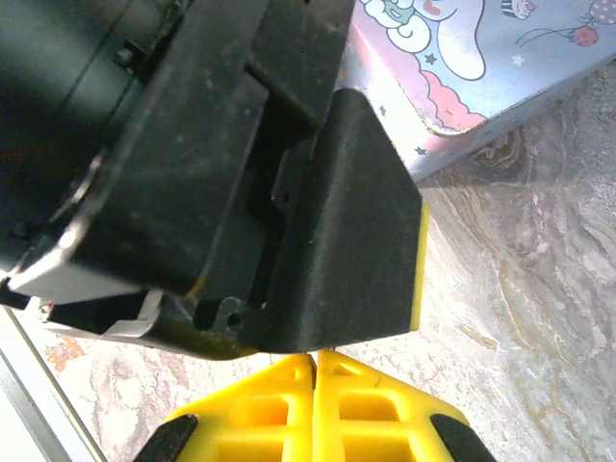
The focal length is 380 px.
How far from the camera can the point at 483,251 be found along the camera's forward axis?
229mm

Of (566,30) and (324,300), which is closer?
(324,300)

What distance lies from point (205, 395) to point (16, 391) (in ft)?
0.323

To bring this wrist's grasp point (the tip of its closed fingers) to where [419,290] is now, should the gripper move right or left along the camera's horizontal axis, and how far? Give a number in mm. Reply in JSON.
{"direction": "right", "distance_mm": 25}

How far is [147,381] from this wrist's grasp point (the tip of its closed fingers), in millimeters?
147

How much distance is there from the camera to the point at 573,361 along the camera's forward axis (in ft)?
0.712

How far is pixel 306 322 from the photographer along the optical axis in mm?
63

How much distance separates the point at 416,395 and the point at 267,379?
0.030 meters

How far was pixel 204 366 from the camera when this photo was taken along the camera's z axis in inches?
8.07

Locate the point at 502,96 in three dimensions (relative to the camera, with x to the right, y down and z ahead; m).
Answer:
(0.088, -0.061, 0.170)

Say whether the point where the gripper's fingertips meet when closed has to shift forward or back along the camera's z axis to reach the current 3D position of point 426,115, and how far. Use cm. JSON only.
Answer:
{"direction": "forward", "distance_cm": 7.2}

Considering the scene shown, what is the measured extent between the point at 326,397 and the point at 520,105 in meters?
0.164

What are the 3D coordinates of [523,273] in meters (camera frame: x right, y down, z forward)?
(0.130, 0.026, 0.228)

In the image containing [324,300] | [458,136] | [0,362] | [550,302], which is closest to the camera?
[324,300]

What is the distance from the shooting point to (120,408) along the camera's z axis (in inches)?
7.76

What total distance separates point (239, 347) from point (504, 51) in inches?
7.33

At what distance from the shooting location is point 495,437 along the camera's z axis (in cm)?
20.5

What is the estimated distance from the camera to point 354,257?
0.073 metres

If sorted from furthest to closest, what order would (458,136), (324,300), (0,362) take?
1. (0,362)
2. (458,136)
3. (324,300)

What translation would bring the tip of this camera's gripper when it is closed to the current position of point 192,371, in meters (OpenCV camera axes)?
(-0.064, 0.041, 0.111)

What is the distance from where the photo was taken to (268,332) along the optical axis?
0.065 meters

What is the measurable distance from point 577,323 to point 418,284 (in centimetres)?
19.3

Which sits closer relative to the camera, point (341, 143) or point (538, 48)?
point (341, 143)

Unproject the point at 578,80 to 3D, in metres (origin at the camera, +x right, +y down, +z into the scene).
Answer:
(0.139, -0.078, 0.191)

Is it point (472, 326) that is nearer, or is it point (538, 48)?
point (538, 48)

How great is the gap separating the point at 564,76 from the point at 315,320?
0.183 metres

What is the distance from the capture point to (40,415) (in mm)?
194
